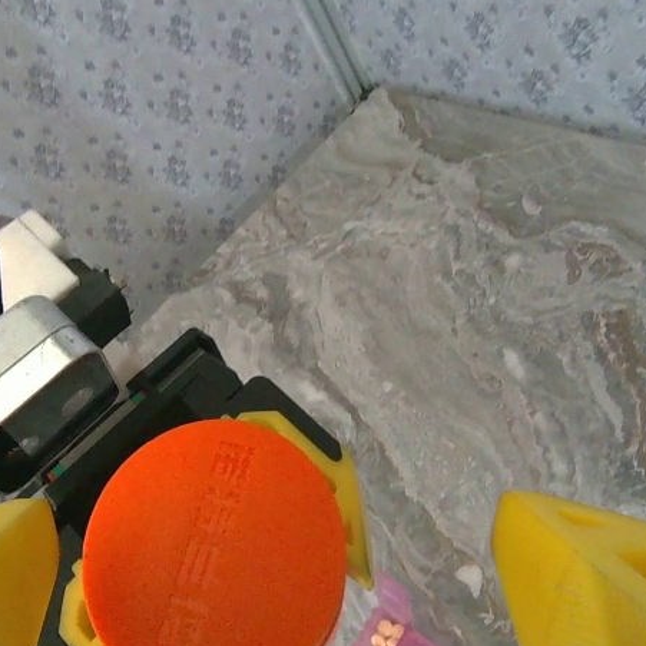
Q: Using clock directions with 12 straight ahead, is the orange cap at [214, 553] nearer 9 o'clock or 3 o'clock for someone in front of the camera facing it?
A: 3 o'clock
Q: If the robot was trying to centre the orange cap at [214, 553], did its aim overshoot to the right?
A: yes
